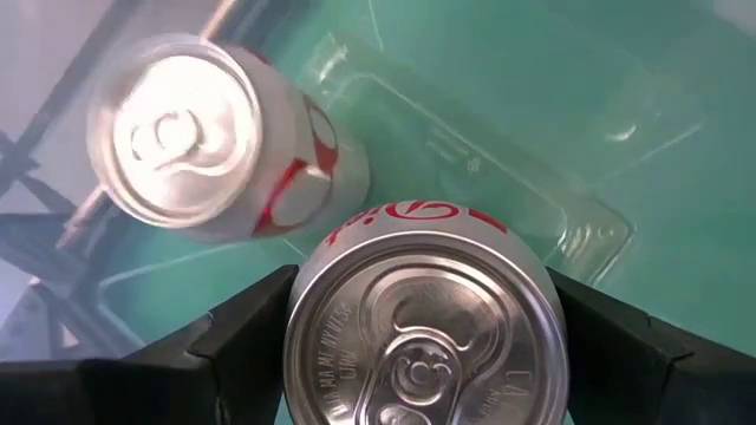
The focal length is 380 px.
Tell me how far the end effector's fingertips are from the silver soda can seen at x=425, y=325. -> 3.1 centimeters
